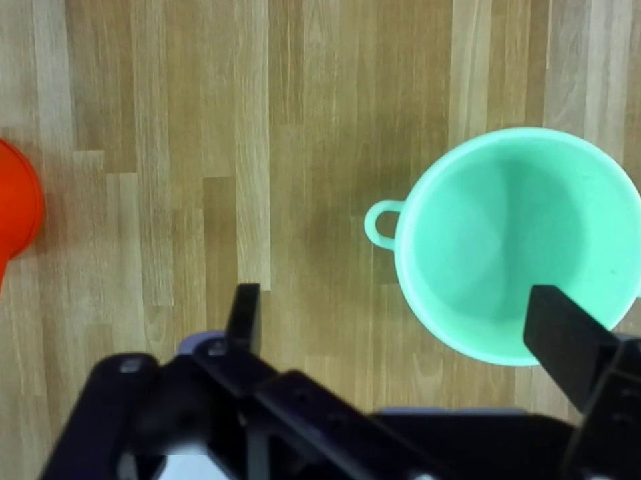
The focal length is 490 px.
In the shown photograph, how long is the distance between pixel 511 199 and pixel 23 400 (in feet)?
1.451

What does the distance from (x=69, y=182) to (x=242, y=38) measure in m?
0.183

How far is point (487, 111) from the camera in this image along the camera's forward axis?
36.9 centimetres

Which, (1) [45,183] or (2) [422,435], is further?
(1) [45,183]

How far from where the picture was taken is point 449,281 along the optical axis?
0.379m

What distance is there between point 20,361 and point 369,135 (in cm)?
35.5

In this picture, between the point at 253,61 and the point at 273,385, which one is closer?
the point at 273,385

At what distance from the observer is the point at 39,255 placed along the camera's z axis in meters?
0.406

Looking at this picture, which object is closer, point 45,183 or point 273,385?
point 273,385

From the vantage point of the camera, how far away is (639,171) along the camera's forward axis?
0.368 meters

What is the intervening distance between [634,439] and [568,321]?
0.059m

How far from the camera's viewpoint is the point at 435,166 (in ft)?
1.056

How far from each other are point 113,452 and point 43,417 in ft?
1.372

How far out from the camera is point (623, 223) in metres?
0.327

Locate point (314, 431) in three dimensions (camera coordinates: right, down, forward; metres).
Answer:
(-0.001, 0.032, 0.083)

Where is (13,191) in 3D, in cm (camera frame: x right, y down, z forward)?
(-23.3, -3.7, 36.4)

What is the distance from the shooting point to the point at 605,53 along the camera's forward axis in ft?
1.182

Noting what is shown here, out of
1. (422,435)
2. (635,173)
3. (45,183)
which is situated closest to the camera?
(422,435)

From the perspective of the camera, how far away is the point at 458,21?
0.364 m

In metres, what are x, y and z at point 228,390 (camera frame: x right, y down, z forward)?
(-0.019, 0.031, 0.101)

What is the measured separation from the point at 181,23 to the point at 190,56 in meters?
0.026

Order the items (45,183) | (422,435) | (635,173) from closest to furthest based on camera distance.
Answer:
(422,435), (635,173), (45,183)

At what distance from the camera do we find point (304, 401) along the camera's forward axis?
0.090 meters
